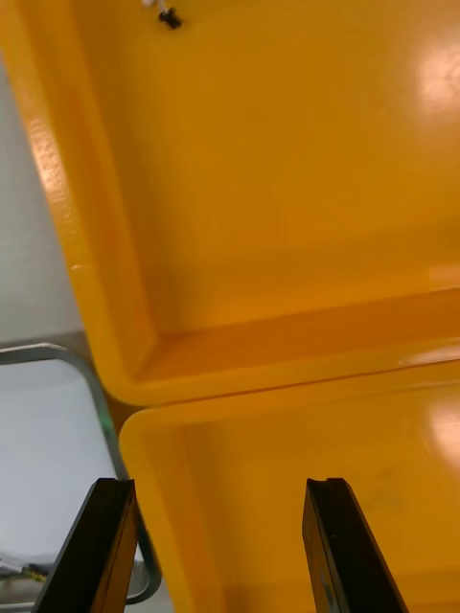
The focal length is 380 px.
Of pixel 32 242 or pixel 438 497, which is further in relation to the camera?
pixel 438 497

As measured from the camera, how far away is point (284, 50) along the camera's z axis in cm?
23.1

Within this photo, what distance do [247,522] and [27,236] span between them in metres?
0.30

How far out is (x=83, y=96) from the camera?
0.24 meters

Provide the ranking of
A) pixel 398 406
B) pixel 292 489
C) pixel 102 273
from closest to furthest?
pixel 102 273 < pixel 398 406 < pixel 292 489

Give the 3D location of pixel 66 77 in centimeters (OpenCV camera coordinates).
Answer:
(-9.1, -13.5, 22.0)

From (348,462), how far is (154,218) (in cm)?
24.9

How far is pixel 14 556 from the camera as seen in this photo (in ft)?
1.19

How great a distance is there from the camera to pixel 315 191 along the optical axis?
25.3 centimetres

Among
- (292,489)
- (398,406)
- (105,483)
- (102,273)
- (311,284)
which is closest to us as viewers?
(105,483)

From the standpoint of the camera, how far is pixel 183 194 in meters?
0.26

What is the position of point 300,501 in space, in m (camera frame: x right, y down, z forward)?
(0.068, 0.170, 0.327)

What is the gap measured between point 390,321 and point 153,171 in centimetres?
18.5

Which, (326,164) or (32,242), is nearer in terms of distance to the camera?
(326,164)

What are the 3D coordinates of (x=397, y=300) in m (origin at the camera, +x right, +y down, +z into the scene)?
(0.125, -0.004, 0.269)

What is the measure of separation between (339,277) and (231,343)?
90 millimetres

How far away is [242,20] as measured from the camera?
0.746 ft

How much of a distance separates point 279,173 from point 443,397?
21.3 cm

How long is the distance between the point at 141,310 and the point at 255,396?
0.344 ft

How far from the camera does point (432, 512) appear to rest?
1.064 feet

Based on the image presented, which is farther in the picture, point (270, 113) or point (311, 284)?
point (311, 284)

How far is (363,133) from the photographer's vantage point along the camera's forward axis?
0.24 metres

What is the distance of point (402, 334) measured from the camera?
22.5 cm
